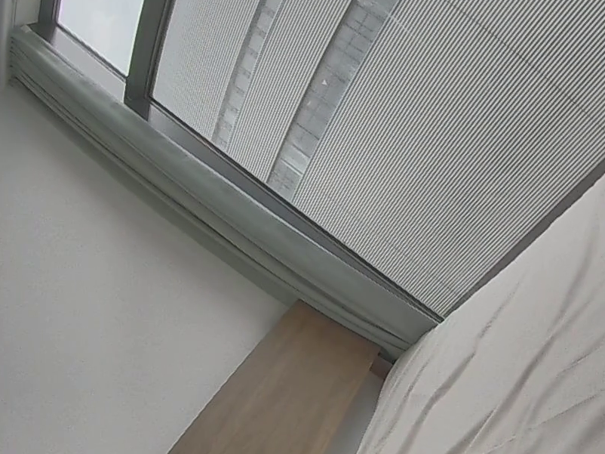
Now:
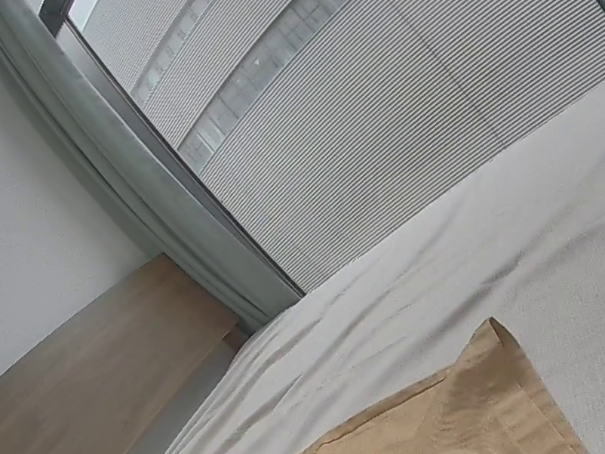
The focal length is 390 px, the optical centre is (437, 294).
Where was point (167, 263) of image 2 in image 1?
[304, 308]
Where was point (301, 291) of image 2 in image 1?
[437, 315]
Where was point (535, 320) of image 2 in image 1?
out of view
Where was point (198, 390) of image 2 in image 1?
[356, 421]
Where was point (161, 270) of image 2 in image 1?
[301, 316]
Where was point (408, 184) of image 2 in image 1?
[524, 200]
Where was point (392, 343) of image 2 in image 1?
[579, 399]
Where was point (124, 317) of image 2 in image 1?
[278, 367]
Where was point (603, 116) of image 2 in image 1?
out of view
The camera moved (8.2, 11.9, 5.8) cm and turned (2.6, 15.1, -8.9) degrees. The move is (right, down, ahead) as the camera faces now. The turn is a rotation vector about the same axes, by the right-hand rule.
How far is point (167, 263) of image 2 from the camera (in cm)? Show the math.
In image 1: (304, 308)
Lens distortion: too large to triangulate
Depth by eye ≈ 124.7 cm
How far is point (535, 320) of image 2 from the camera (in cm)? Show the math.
In image 1: out of view, so can't triangulate
Depth by eye ≈ 29.4 cm
